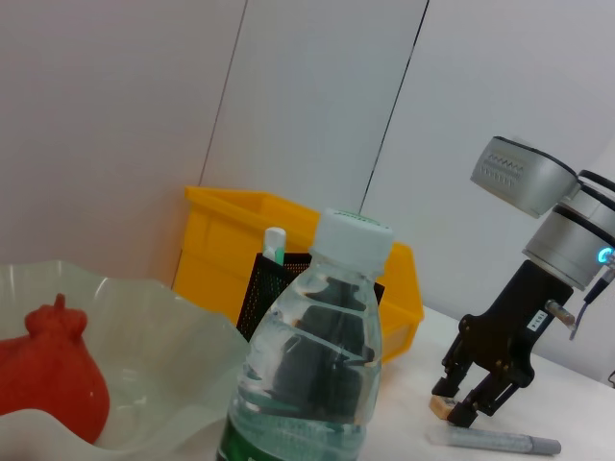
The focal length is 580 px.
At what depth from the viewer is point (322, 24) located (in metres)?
0.681

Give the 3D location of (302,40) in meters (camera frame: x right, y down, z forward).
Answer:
(0.001, -0.216, 0.658)

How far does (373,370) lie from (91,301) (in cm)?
26.8

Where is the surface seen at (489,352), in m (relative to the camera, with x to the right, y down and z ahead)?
(0.154, 0.098, 0.481)

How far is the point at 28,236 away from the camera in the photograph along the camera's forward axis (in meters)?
0.439

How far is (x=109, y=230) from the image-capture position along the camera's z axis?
19.86 inches

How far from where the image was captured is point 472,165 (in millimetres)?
870

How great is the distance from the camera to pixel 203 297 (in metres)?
0.552

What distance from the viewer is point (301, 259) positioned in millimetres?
468

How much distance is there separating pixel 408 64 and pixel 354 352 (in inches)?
29.84

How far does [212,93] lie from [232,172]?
3.76 inches

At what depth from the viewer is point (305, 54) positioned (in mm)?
670

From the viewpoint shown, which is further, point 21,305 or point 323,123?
point 323,123

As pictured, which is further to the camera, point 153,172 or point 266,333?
point 153,172

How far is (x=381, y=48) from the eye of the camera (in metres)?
0.826

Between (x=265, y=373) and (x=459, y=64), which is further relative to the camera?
(x=459, y=64)

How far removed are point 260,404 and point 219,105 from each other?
40.0 cm

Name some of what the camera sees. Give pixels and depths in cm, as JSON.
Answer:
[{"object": "eraser", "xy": [439, 407], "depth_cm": 51.0}]
